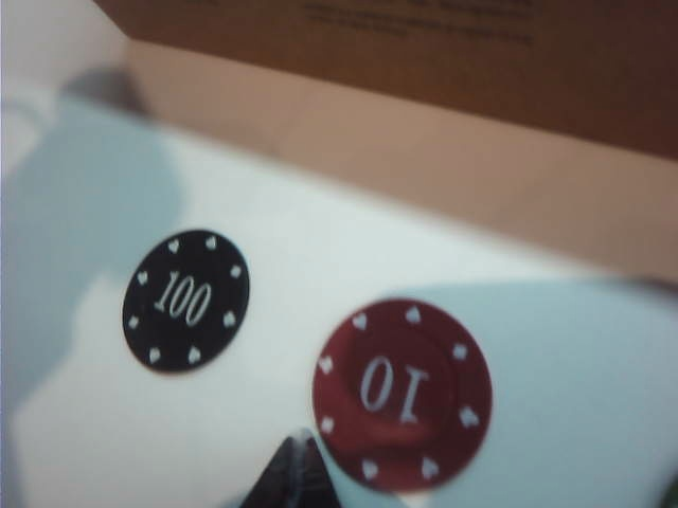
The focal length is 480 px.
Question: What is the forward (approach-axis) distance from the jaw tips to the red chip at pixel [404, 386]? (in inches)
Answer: 0.5

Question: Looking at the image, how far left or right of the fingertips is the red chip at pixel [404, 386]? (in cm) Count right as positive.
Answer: +2.1

